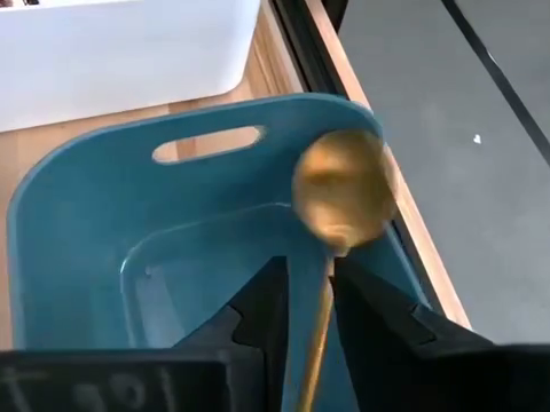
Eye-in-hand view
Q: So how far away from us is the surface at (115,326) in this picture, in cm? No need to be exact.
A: About 17 cm.
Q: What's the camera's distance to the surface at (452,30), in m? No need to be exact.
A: About 1.66 m.
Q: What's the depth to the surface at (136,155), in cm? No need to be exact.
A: About 15 cm.
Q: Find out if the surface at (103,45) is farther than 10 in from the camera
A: No.
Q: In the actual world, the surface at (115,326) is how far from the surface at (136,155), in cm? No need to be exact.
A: About 8 cm.
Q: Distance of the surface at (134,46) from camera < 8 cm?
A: No.
